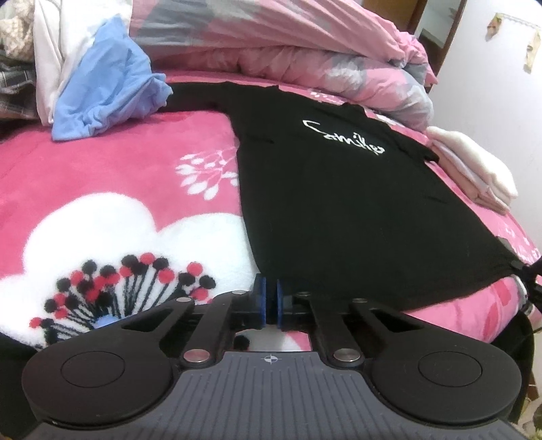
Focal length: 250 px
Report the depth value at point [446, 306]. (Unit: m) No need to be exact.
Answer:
0.20 m
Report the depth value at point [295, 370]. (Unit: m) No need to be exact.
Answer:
0.06 m
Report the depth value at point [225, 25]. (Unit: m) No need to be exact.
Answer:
0.44 m
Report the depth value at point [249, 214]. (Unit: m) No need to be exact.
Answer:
0.21 m
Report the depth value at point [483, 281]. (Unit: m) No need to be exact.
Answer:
0.24 m
